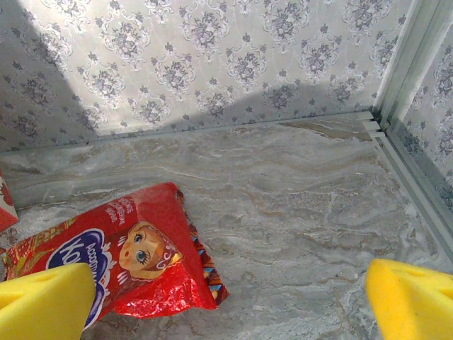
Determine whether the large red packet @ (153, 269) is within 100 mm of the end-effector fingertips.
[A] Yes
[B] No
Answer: B
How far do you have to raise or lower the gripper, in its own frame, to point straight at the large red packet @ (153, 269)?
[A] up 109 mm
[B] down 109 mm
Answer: B
